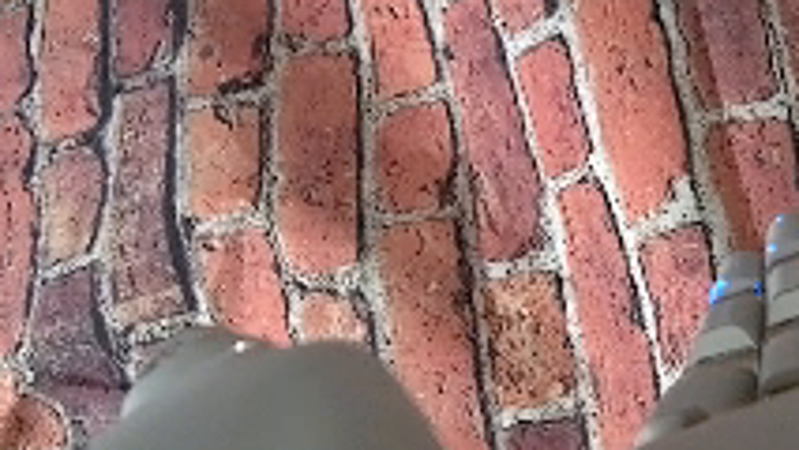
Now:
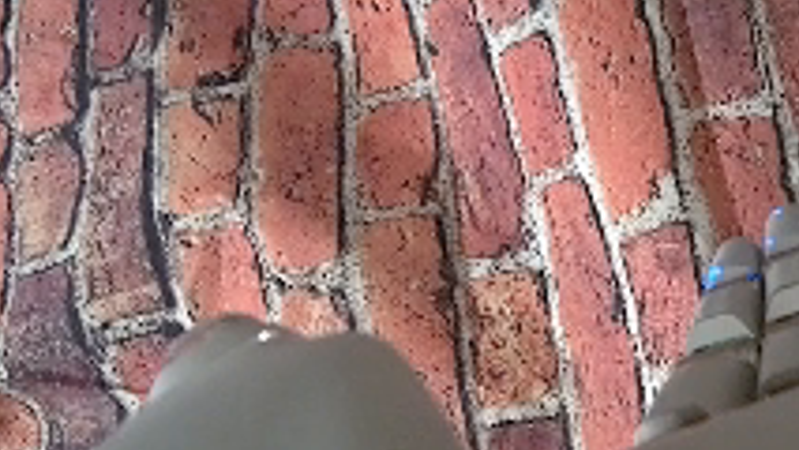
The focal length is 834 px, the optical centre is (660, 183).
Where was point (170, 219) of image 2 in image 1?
[193, 223]
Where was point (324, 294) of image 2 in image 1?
[344, 297]
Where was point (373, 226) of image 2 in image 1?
[392, 230]
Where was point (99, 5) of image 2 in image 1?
[122, 13]
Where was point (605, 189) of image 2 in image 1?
[622, 191]
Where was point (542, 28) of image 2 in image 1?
[557, 31]
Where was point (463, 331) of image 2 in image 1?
[481, 333]
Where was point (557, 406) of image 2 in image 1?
[574, 407]
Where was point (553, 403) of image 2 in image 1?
[570, 403]
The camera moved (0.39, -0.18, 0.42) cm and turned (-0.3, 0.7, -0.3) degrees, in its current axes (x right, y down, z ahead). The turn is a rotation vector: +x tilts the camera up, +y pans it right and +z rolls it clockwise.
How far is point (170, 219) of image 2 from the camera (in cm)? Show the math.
Same point in image 1: (193, 223)
Lens distortion: small
Without the rotation = (193, 223) rotated by (0.3, -0.7, 0.3) degrees = (179, 216)
Parallax in x = 179 − 170 = 9 px, too small to triangulate
Estimated depth ≈ 60.9 cm
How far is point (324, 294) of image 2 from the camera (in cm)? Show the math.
Same point in image 1: (344, 297)
Lens distortion: small, but non-square pixels can throw off triangulation
Estimated depth ≈ 59.4 cm
